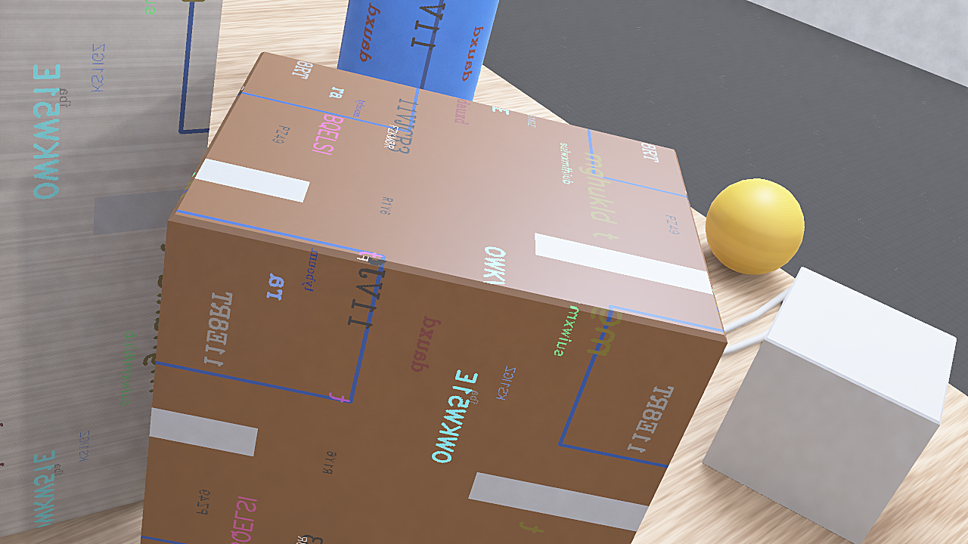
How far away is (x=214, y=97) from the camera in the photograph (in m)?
0.46

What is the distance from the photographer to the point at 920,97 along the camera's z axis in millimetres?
2939

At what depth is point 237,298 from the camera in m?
0.16

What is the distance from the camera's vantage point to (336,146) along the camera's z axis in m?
0.18

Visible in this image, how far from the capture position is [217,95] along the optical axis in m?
0.46

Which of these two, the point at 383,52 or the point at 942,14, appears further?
the point at 942,14

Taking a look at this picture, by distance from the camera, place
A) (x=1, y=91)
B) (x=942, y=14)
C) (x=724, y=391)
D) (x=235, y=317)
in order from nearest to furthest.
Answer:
(x=235, y=317)
(x=1, y=91)
(x=724, y=391)
(x=942, y=14)

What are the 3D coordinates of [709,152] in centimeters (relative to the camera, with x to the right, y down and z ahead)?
(49.8, -26.4, 226.0)

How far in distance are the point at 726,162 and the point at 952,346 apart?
196.6 centimetres

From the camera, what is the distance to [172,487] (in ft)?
0.59

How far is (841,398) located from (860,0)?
3.18m

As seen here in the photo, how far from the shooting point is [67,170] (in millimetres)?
200

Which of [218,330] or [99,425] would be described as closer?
[218,330]

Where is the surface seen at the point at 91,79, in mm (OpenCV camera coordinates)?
(-73, -36, 192)

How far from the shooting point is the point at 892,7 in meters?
3.13

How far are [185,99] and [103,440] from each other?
3.63 inches

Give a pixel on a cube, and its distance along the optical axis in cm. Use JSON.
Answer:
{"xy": [835, 406], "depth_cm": 30.4}

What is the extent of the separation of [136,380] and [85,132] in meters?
0.07
